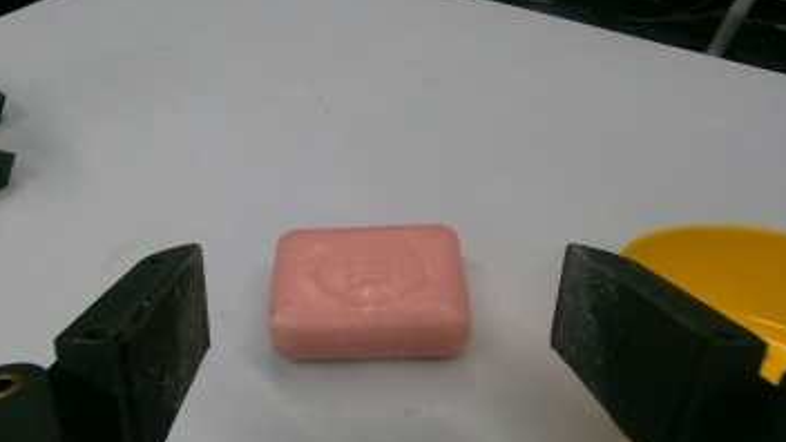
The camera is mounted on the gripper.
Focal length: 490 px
How much jaw opening does the pink soap bar require?
=> 5.3 centimetres
